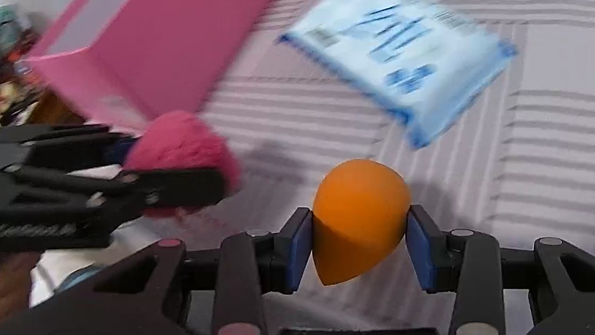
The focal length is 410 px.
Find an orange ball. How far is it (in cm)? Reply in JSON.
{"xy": [362, 201], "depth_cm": 13.8}
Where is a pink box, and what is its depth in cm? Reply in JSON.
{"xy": [149, 34], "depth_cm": 26.9}
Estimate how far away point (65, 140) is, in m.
0.187
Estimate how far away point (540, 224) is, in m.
0.167
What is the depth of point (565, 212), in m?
0.165
